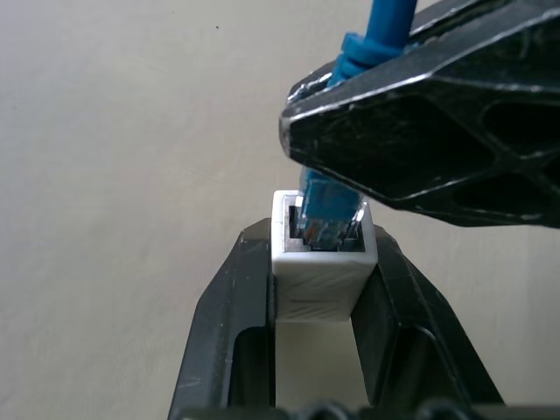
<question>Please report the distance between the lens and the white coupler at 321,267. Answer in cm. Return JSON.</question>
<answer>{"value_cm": 6.9}</answer>
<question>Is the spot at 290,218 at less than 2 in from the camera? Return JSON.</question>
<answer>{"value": false}</answer>
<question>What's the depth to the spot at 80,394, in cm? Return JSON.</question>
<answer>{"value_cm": 8.4}</answer>
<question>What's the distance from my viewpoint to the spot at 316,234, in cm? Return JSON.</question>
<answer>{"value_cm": 6.7}</answer>
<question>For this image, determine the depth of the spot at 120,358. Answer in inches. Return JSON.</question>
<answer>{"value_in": 3.5}</answer>
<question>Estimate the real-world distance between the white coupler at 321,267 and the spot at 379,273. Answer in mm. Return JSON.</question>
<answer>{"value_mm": 12}</answer>
